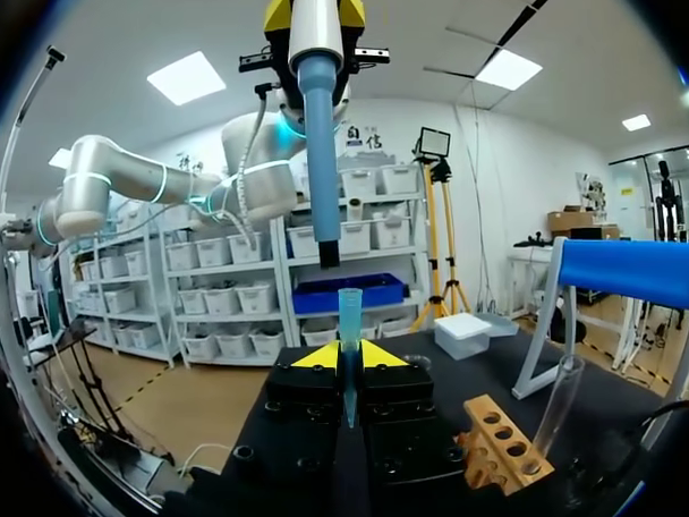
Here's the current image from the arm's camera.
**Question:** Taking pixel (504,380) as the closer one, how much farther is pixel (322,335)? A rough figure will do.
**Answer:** 5 feet

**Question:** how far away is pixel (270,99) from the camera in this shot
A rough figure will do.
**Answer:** 7 feet

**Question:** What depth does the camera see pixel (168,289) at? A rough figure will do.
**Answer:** 6 feet

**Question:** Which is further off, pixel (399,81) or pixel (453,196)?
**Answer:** pixel (453,196)

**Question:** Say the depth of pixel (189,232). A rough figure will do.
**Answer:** 7 feet

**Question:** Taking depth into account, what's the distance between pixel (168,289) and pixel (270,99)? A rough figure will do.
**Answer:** 7 feet

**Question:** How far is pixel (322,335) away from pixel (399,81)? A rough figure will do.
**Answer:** 8 feet

